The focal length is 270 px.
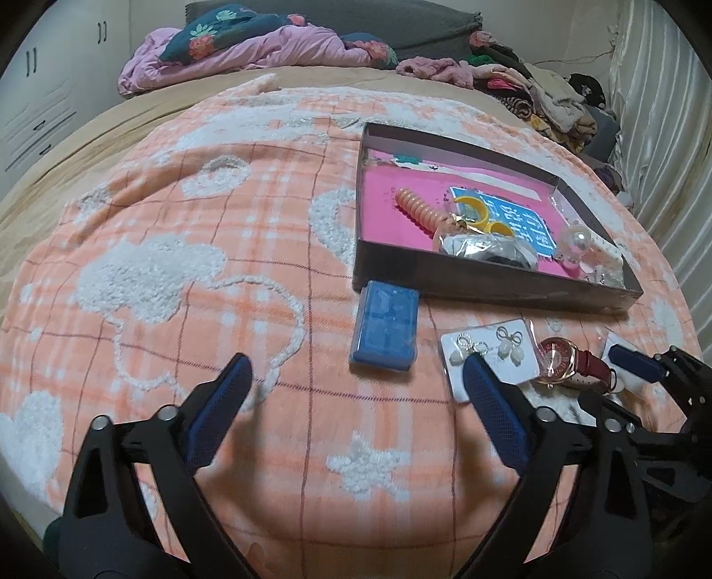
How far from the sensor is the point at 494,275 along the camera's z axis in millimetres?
155

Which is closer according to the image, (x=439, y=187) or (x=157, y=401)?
(x=157, y=401)

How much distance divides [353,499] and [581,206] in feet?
1.353

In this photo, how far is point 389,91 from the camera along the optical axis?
2.184ft

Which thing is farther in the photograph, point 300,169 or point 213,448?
point 300,169

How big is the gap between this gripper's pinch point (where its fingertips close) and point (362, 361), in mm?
5

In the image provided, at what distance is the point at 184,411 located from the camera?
6.4cm

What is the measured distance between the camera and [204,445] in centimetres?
6.1

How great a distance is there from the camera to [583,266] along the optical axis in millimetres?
221

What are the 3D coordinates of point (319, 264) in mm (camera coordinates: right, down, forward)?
(-24, -13, 184)

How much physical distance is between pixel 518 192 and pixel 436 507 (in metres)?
0.363

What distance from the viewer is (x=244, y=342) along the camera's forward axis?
138 mm

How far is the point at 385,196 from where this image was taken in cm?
24.5

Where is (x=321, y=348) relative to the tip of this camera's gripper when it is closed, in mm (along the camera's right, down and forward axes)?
(-18, 1, 15)

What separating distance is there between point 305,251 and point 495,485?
0.194 m

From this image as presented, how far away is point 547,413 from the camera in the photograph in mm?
60

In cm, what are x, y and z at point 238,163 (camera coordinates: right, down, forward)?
(-12.5, -12.9, 25.5)

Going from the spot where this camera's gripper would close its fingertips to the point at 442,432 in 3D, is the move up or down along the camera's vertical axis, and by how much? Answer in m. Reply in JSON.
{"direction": "down", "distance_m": 0.044}

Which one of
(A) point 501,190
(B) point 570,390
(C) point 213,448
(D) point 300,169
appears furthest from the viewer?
(A) point 501,190

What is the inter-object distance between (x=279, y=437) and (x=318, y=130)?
1.188ft

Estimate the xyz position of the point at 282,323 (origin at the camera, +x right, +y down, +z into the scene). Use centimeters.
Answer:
(-4.1, 2.2, 14.9)

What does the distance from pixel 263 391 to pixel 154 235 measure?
0.170 m

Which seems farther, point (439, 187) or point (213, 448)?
point (439, 187)

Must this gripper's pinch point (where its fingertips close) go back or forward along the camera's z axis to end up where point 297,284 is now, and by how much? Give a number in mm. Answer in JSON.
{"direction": "forward", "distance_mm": 37}

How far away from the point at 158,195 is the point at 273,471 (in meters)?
0.274

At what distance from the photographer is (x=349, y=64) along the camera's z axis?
3.460 feet

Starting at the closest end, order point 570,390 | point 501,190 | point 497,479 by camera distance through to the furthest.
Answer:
point 497,479
point 570,390
point 501,190
